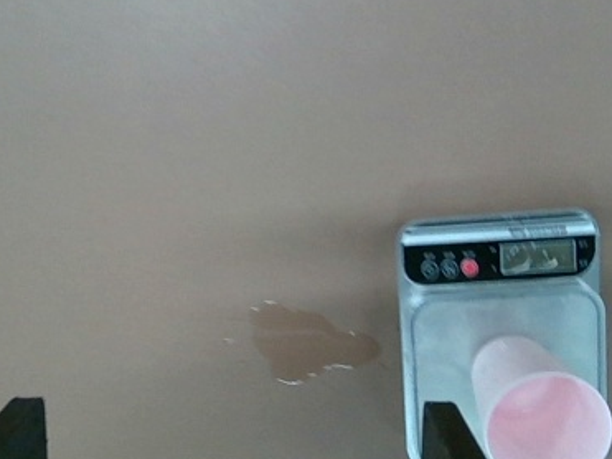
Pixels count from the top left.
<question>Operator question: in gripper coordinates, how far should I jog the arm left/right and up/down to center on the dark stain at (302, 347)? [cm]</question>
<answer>Right 3.0 centimetres, then down 10.7 centimetres</answer>
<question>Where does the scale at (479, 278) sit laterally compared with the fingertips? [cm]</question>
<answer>Right 16.0 centimetres</answer>
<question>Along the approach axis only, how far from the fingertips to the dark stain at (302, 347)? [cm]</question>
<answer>Roughly 34.1 centimetres</answer>
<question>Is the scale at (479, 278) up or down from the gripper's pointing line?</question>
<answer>Down</answer>
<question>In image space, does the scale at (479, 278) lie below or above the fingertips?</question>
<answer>Above</answer>
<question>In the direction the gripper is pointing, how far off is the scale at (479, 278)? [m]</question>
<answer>Roughly 0.309 metres</answer>
